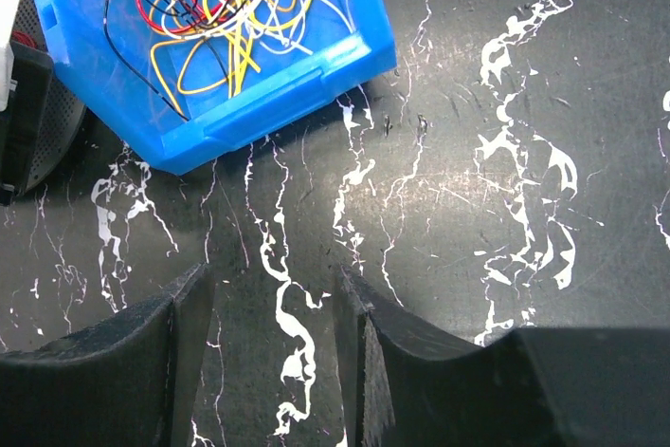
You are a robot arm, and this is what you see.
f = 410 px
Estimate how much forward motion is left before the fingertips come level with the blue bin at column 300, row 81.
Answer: 11.7 cm
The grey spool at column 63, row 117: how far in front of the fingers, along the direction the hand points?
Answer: 18.3 cm
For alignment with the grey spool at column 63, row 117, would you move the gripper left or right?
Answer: left
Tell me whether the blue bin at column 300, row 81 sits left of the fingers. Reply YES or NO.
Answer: NO
